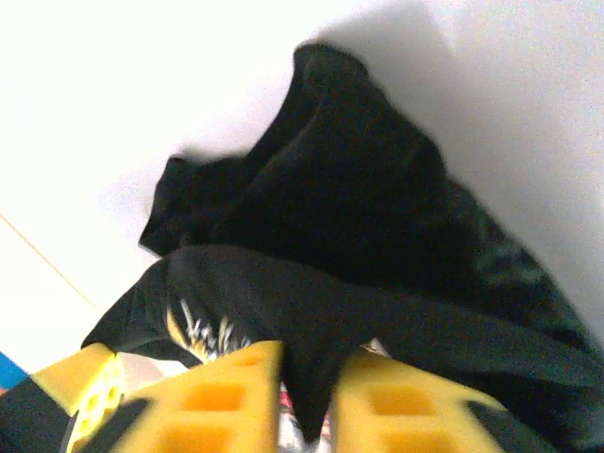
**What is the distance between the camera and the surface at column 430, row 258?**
about 15.2 centimeters

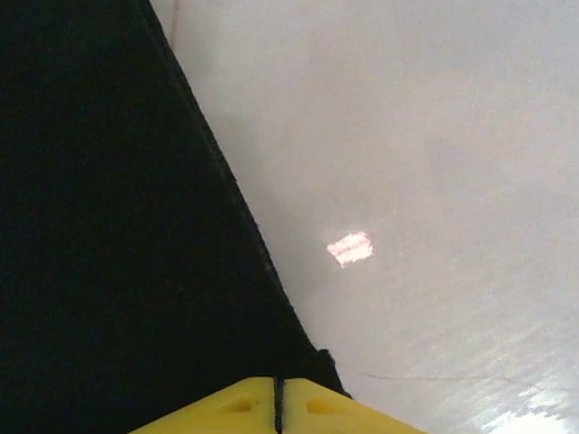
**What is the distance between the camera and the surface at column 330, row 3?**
about 10.1 centimeters

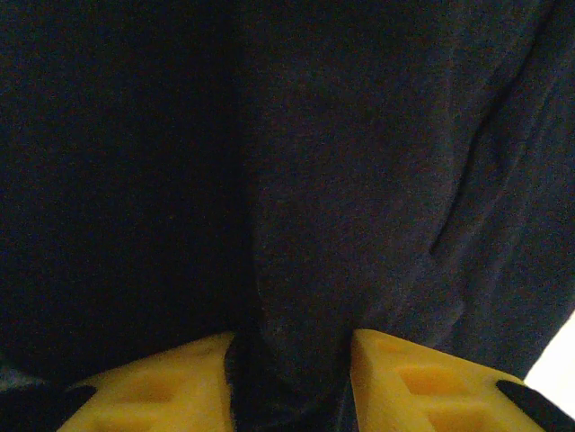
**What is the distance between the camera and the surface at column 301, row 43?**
about 6.5 centimeters

